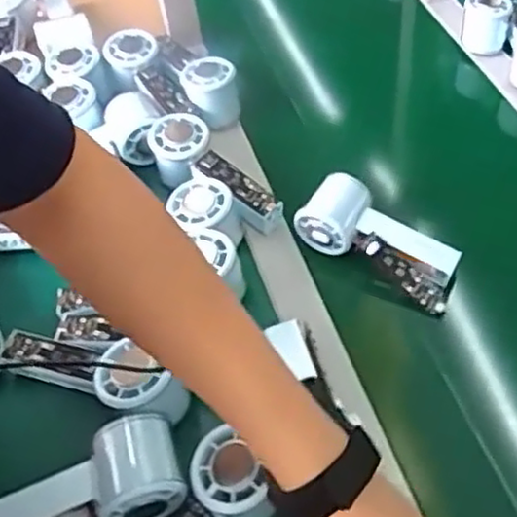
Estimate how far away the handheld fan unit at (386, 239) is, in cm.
62.3
